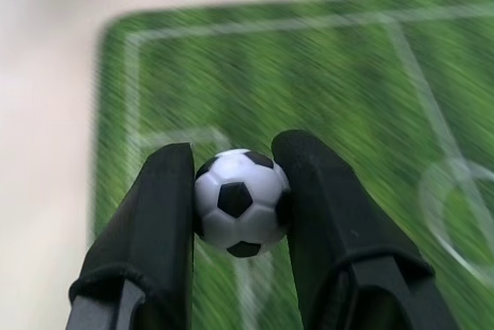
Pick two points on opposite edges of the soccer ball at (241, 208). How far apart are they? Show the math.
Real size ≈ 2.2 cm
Edge pixels: (241, 149), (241, 257)
Apparent size = 257 - 149 = 108 px
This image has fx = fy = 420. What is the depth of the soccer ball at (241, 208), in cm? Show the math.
Distance = focal length * real size / apparent size = 420 * 2.2 / 108 = 8.6 cm
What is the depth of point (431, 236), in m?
0.129
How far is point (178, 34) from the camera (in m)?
0.177
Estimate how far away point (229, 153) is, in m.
0.090
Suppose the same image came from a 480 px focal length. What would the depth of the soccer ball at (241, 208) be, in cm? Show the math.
Distance = focal length * real size / apparent size = 480 * 2.2 / 108 = 9.8 cm
